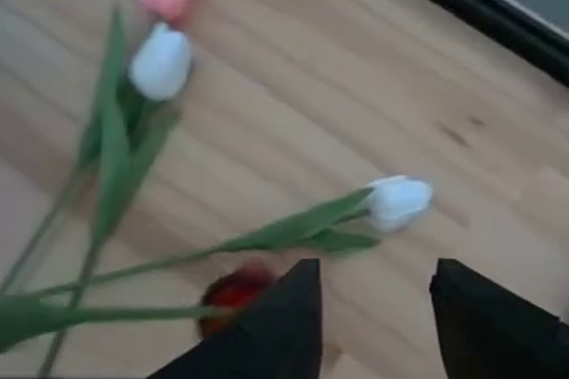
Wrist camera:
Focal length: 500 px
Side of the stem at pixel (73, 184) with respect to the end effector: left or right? left
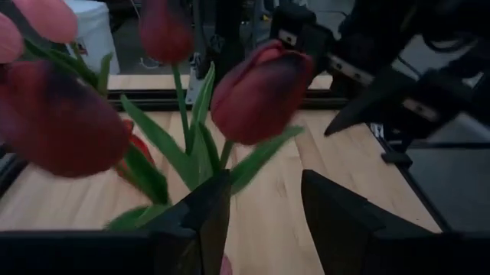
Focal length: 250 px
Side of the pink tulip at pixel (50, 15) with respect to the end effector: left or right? left
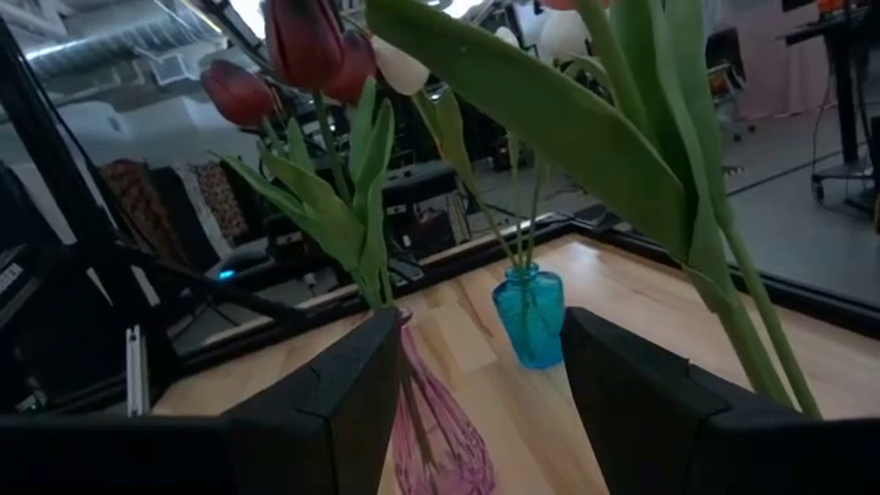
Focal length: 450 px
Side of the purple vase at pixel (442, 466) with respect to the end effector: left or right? left
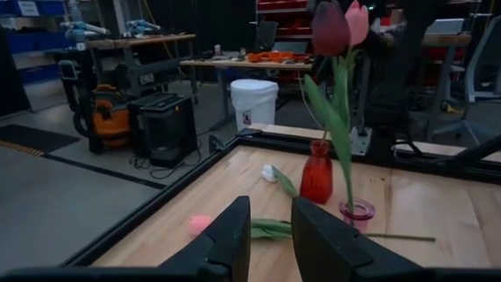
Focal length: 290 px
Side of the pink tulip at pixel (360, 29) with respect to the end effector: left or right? right
